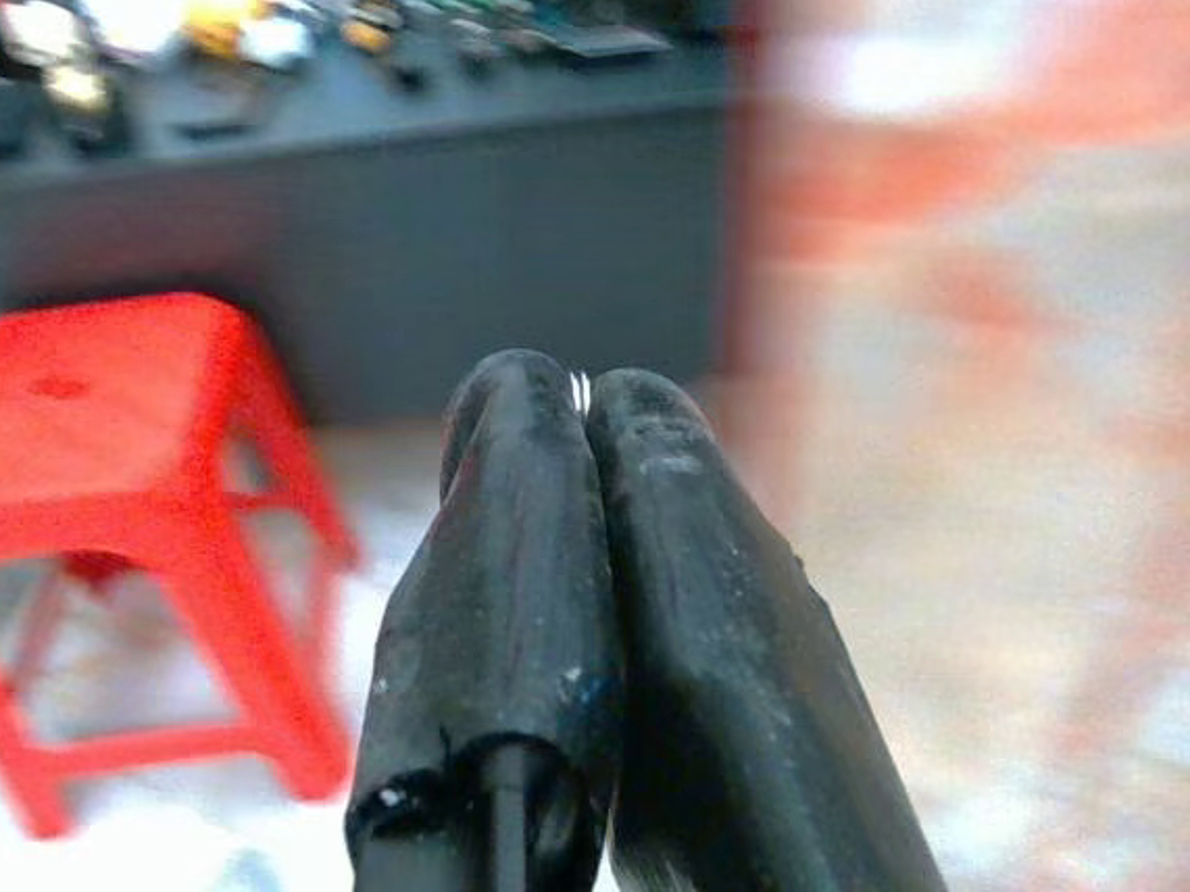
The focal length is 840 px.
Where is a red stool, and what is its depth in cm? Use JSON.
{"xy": [86, 480], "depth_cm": 65.1}
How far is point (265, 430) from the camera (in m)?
0.902
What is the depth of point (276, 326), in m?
0.892
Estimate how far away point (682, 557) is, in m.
0.061
